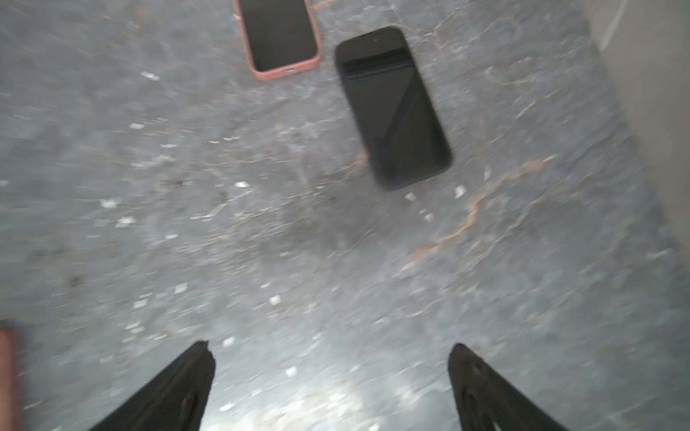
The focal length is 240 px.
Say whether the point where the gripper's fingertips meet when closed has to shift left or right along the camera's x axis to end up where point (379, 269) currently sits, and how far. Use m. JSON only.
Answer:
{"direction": "right", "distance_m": 0.042}

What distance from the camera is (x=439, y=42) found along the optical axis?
10.13 inches

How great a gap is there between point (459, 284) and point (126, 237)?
30.6cm

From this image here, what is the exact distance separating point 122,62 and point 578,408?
1.708ft

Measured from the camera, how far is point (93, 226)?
223 millimetres

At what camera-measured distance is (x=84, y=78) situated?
0.813ft

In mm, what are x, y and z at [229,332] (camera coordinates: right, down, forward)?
(-89, 94, 209)

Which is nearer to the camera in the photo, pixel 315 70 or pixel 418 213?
pixel 418 213

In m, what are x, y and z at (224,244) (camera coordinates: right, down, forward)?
(-0.098, 0.024, 0.221)

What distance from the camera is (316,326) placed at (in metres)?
0.210

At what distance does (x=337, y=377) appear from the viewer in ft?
0.668

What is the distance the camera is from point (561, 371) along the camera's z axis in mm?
206

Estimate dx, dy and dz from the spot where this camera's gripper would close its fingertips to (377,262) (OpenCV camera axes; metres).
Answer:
(0.040, -0.011, 0.124)

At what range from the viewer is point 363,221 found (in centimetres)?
22.5

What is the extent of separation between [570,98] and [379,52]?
203 mm

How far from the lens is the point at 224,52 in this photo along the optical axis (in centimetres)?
25.3

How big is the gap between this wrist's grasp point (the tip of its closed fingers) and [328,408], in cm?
14.3

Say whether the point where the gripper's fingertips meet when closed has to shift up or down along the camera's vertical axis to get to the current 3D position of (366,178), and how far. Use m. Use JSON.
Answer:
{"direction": "up", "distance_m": 0.084}

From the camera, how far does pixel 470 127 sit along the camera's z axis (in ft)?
0.793

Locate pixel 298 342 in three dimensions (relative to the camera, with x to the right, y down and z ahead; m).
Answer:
(-0.030, 0.101, 0.208)

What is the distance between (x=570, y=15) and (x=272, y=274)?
16.05 inches

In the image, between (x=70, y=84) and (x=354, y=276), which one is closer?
(x=354, y=276)

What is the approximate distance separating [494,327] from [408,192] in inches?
5.23

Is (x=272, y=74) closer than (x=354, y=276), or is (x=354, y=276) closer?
(x=354, y=276)

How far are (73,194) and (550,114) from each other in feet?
1.556
